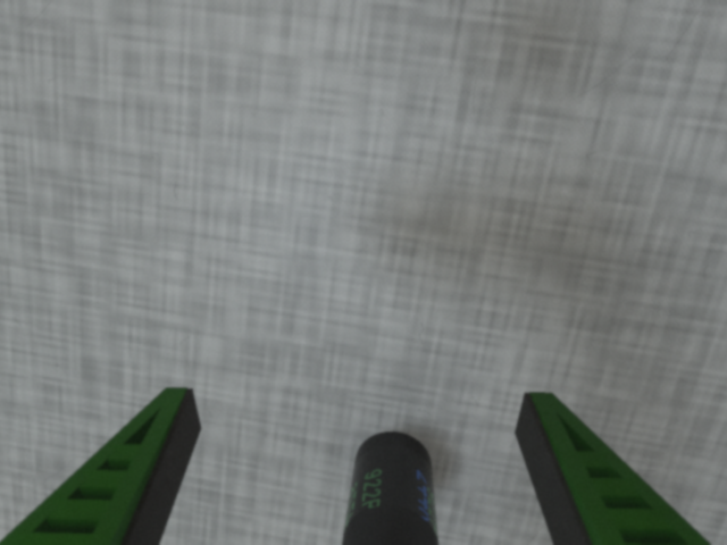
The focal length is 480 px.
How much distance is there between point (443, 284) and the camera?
29.5cm

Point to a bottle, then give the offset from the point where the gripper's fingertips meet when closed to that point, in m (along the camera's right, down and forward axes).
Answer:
(391, 493), offset (0.016, 0.090, 0.156)

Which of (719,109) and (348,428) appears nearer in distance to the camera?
(719,109)

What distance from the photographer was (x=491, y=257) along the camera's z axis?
0.946ft

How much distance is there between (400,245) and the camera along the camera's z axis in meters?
0.29

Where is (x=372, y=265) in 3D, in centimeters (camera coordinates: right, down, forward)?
(0.5, -0.4, 29.5)

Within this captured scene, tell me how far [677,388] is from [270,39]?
0.32 meters

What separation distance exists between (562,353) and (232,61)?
0.26 metres

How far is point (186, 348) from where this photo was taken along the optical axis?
32.0cm

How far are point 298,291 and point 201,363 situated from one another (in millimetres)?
86

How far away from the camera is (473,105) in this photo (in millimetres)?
268

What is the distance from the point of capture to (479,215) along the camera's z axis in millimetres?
283

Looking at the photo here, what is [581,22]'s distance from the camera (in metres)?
0.25

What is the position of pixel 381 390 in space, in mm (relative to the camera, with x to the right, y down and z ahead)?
(11, 77, 316)

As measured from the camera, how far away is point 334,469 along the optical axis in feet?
1.10

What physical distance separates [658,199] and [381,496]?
224mm

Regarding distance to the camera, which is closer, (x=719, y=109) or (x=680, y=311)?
(x=719, y=109)
